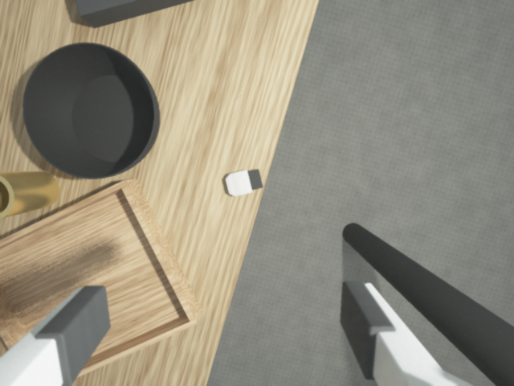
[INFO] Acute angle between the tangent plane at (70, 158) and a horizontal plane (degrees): 73
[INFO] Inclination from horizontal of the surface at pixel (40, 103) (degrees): 78
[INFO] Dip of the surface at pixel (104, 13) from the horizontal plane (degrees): 89
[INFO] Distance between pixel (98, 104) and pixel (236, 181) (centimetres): 19
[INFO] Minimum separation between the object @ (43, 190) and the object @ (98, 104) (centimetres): 3
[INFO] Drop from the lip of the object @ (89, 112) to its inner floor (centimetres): 5
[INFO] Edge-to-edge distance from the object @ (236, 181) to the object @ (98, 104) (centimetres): 9
